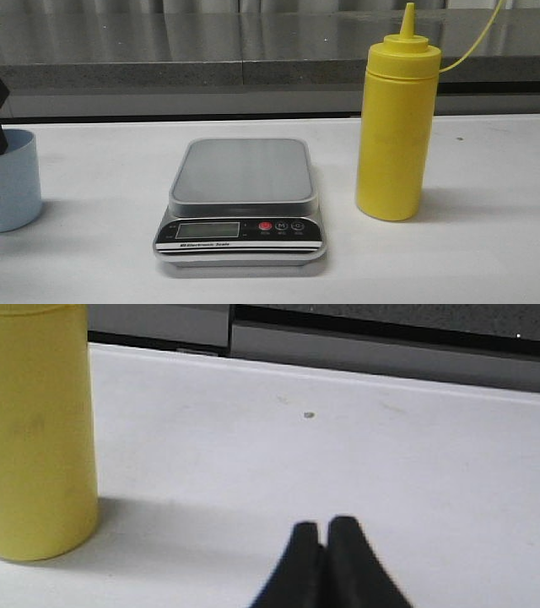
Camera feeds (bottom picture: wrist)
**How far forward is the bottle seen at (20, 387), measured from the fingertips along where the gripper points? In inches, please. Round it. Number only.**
7

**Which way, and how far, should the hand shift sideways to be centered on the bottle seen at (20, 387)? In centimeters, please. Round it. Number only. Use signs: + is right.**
-14

